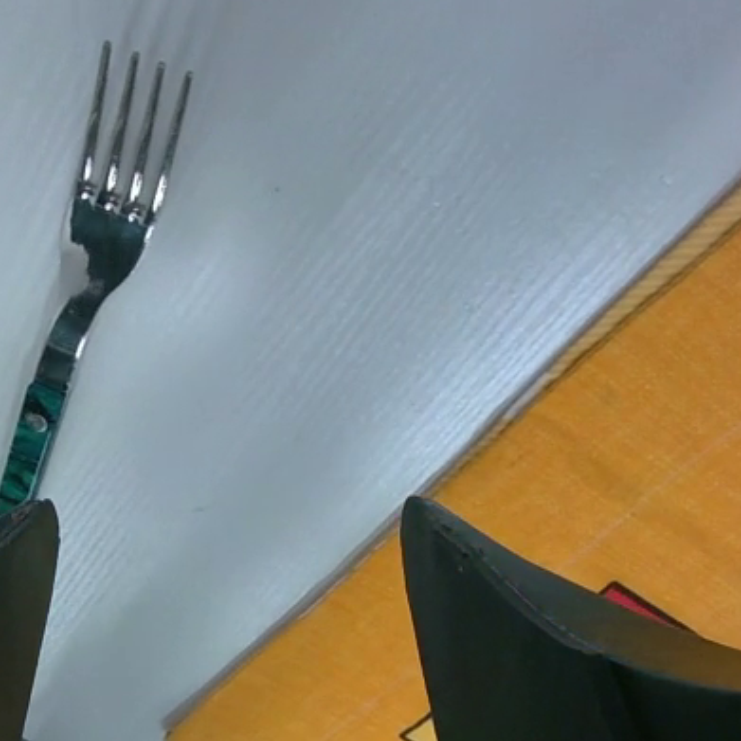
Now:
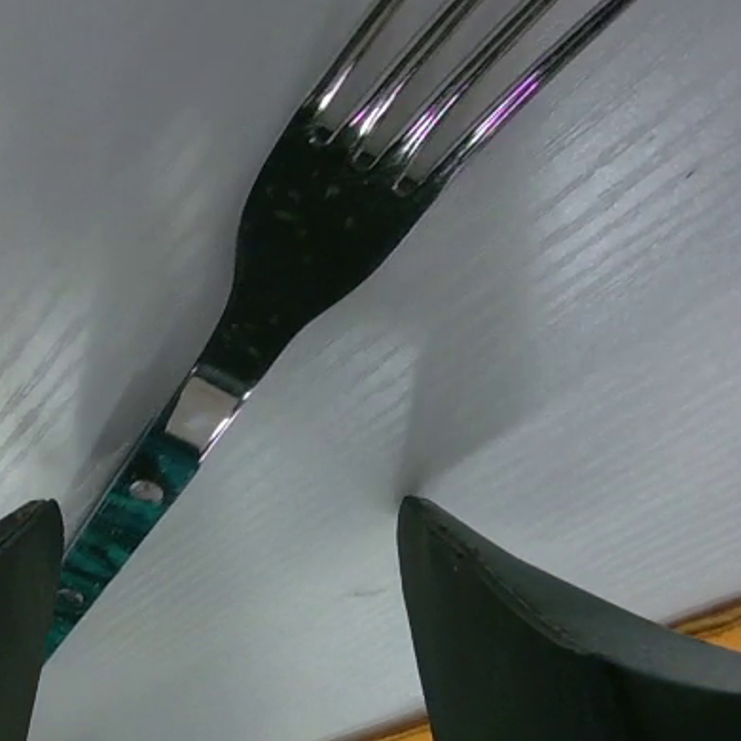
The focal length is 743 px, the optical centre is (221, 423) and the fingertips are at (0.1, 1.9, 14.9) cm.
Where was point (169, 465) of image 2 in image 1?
[46, 398]
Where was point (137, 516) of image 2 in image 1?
[35, 443]
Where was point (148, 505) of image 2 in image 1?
[40, 433]
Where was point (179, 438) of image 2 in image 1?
[50, 378]
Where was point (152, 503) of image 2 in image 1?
[42, 431]
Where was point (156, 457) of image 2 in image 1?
[38, 396]
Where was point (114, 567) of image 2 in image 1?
[27, 489]
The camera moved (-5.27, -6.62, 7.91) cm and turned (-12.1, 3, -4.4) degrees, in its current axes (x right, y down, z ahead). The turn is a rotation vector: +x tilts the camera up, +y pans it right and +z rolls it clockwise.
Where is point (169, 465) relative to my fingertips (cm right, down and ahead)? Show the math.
Same point in image 1: (46, 398)
Lens distortion: small
Corrected for the turn = (46, 398) rotated by (12.1, -3, 4.4) degrees = (7, 220)
Shift in y = 220 - 465 = -245 px
Pixels from centre = 220 - 423 = -203 px
Depth = (focal length × move down - pixels from centre × move ahead) / shift = (743 × (-6.62) - (-203) × 7.91) / (-245) = (-4918.66 - (-1605.73)) / (-245) = -3312.93 / (-245) = 13.5 cm
Right of the camera = (x - centre x) × depth / focal length = (169 - 221) × 13.5 / 743 = -0.9 cm
Down from the camera = (y - centre y) × depth / focal length = (465 - 423) × 13.5 / 743 = 0.8 cm
From the fingertips = (right, down, depth) - fingertips = (-0.9, 0.8, 13.5) - (0.1, 1.9, 14.9) = (-1.0, -1.1, -1.4) cm
Between the fingers? no
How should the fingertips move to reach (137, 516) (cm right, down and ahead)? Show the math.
Same point in image 1: (35, 443)
Lens distortion: small
Corrected for the turn = (35, 443) rotated by (12.1, -3, 4.4) degrees = (-6, 267)
Shift in y = 267 - 516 = -249 px
Pixels from centre = 267 - 423 = -156 px
Depth = (focal length × move down - pixels from centre × move ahead) / shift = (743 × (-6.62) - (-156) × 7.91) / (-249) = (-4918.66 - (-1233.96)) / (-249) = -3684.7 / (-249) = 14.8 cm
Right of the camera = (x - centre x) × depth / focal length = (137 - 221) × 14.8 / 743 = -1.7 cm
Down from the camera = (y - centre y) × depth / focal length = (516 - 423) × 14.8 / 743 = 1.9 cm
From the fingertips = (right, down, depth) - fingertips = (-1.7, 1.9, 14.8) - (0.1, 1.9, 14.9) = (-1.8, 0.0, -0.1) cm
Between the fingers? yes
